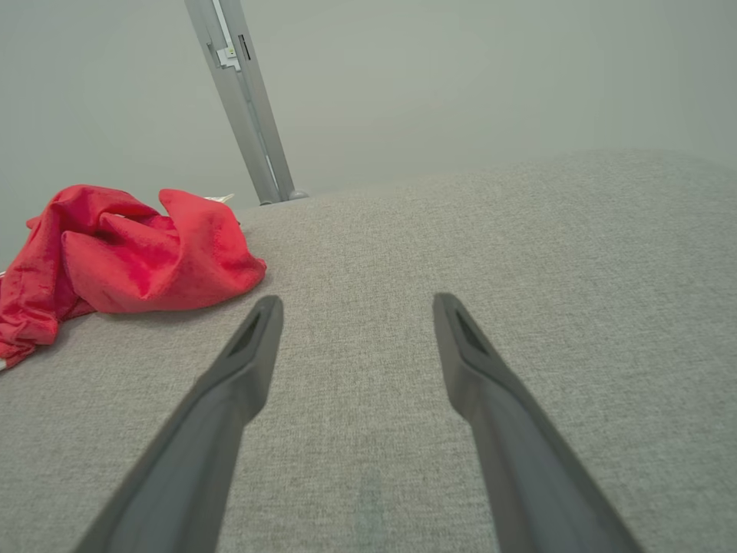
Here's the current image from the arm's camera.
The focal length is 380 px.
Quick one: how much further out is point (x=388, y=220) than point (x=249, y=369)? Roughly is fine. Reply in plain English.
Estimated 230 mm.
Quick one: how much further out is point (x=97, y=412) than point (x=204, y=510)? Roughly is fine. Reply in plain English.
Estimated 133 mm.
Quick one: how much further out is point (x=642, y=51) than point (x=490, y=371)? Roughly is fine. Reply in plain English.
Estimated 469 mm.
